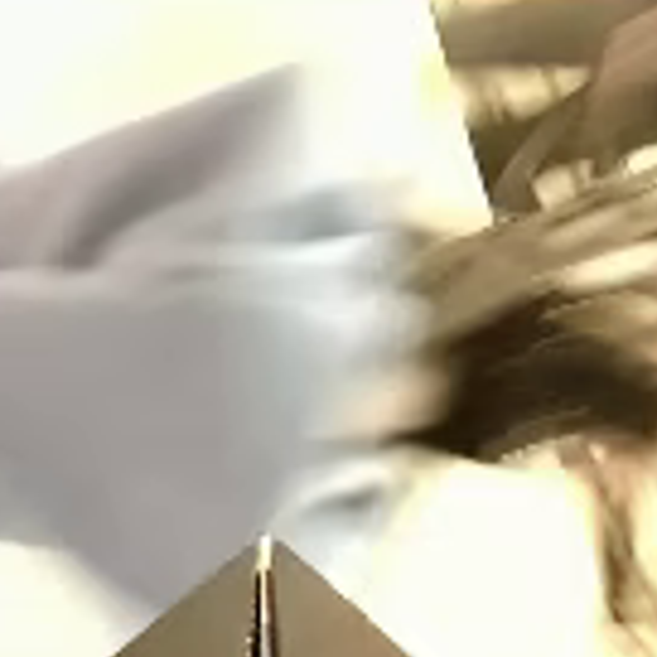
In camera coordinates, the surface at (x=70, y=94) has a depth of 26 inches.
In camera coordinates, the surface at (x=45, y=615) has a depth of 22 inches.
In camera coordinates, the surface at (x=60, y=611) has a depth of 23 inches.
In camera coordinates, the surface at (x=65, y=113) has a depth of 26 inches.
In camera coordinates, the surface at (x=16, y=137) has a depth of 24 inches.
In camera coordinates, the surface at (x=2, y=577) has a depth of 22 inches.
